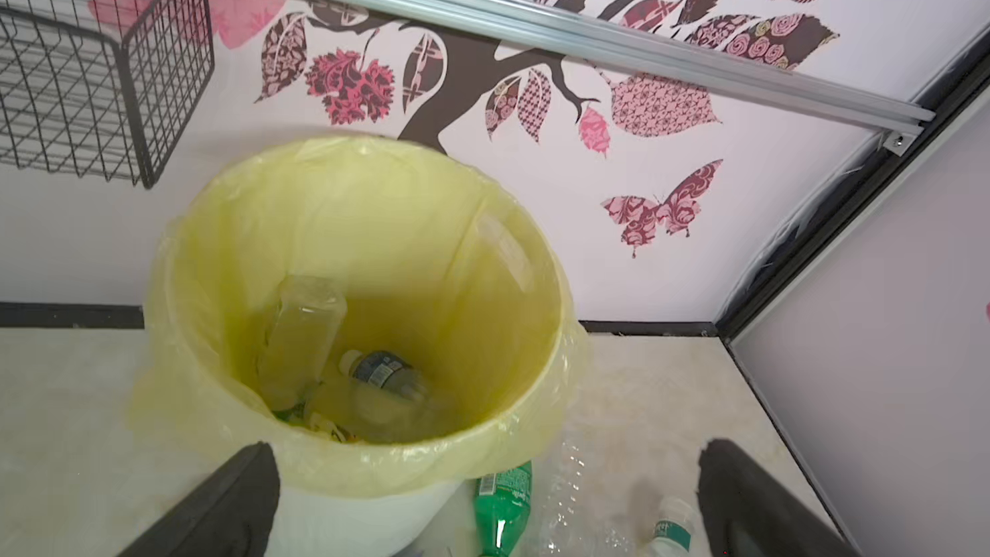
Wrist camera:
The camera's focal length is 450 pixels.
* **the green bottle near (505, 487) vertical alignment error from the tool axis, hand camera:** down 0.351 m
* **distance, fingertips to the yellow bag near (371, 213):** 0.368 m
* **fingertip-to-green bottle near (505, 487) lateral offset:** right 0.025 m
* **TCP to the green bottle near (505, 487) along tool axis:** 0.230 m
